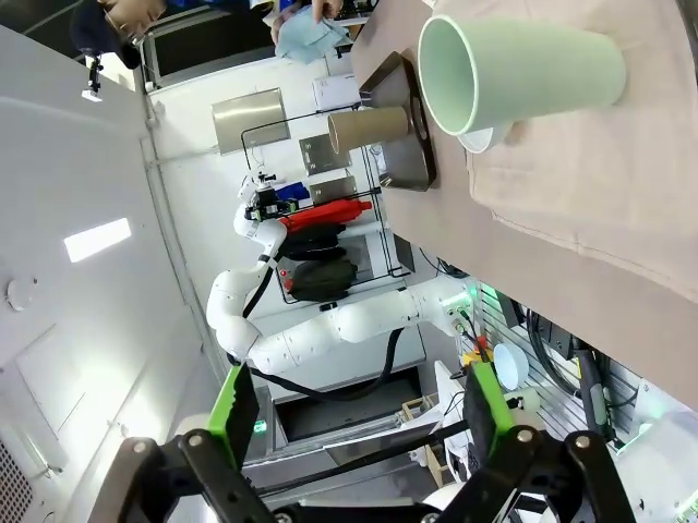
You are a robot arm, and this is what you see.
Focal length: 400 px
Input: More than 10 m between the camera and pixel x=380, y=403? Yes or no?
Output: no
Input: More than 7.4 m between the camera and pixel x=175, y=96? Yes or no?
Output: no
Input: More than 2 m between the camera and pixel x=394, y=271? Yes or no?
Output: yes
Input: More than 1.4 m between the camera and pixel x=139, y=303? Yes or no?
Output: yes
Input: More than 1.4 m between the camera and pixel x=139, y=363? Yes or no?
Output: yes
Input: More than 0.4 m between the camera and pixel x=480, y=265? Yes or no?
Output: yes
